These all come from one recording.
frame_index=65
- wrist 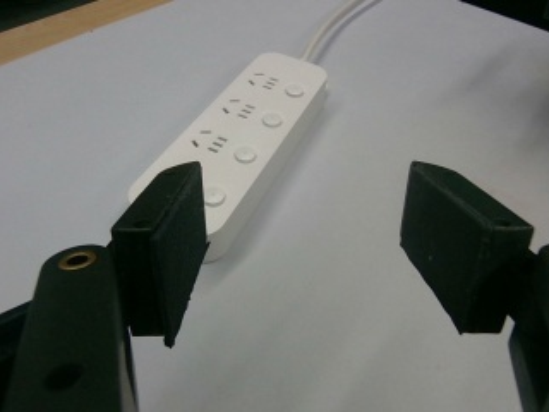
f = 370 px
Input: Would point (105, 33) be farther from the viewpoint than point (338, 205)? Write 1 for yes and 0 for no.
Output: 1
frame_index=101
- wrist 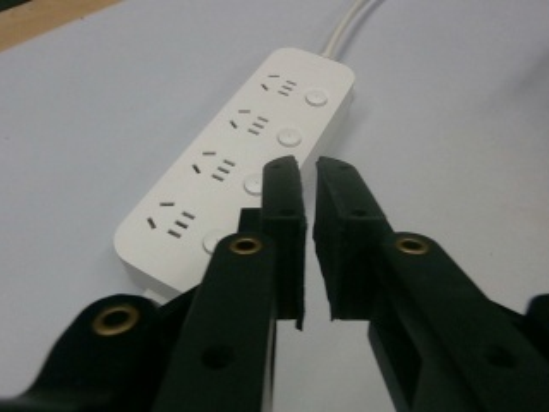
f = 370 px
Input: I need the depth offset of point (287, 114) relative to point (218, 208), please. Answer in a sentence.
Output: In this image, point (287, 114) is behind point (218, 208) by roughly 4.3 cm.
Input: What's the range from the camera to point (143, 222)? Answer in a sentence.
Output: By my estimate, point (143, 222) is 19.8 cm from the camera.
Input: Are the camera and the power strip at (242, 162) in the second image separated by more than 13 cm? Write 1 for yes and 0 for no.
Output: 1
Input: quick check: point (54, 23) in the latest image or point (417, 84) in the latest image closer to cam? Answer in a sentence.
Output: Between point (54, 23) in the latest image and point (417, 84) in the latest image, the one more in the foreground is point (417, 84) in the latest image.
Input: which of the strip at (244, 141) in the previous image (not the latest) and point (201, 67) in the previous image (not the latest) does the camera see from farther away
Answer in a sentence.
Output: For the strip at (244, 141) in the previous image (not the latest) versus point (201, 67) in the previous image (not the latest), the deeper object is point (201, 67) in the previous image (not the latest).
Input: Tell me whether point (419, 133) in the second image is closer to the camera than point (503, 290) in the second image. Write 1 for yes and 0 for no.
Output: 0
